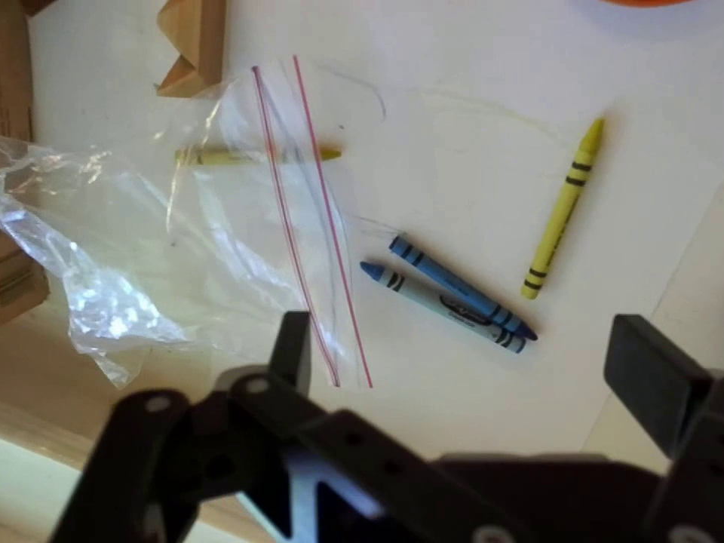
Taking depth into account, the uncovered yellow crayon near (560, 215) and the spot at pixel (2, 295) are 30 cm apart.
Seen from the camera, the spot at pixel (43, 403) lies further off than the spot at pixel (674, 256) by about 10 cm.
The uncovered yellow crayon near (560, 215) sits 24 cm from the camera.
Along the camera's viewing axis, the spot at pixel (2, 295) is 31 cm out.
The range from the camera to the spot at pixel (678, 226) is 24 cm.
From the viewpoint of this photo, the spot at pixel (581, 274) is 26 cm away.
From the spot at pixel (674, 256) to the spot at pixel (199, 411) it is 21 cm.
